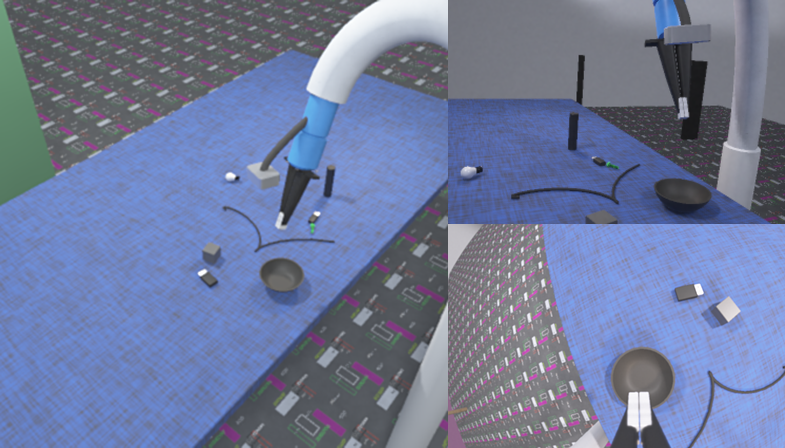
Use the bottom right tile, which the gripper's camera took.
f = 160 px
Prompt: Along the gripper's pointing direction, would the cube lie beyond a 10 inches advance? Reply YES or NO.
Response: NO

Prompt: What is the projected distance from the fingertips to the bowl along the approach direction? Report lengths in inches.
Response: 5.2

Prompt: Should the end effector go left or right so it's aligned with the cube?
Response: right

Prompt: Please report the left/right offset of the bowl from the gripper. Report lengths in inches.
Response: right 0.3

Prompt: In the camera's picture, would you move the gripper up or down to point at the cube?
Response: up

